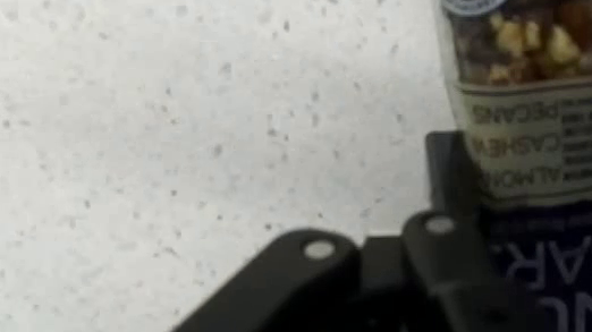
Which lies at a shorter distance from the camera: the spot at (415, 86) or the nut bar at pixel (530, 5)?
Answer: The nut bar at pixel (530, 5)
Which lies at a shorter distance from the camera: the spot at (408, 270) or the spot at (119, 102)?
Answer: The spot at (408, 270)
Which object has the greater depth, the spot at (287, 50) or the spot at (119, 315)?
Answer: The spot at (119, 315)
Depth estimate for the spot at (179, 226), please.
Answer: Around 10.0 inches
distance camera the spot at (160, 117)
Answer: Around 9.6 inches
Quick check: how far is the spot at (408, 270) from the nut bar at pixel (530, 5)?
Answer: Around 1.9 inches
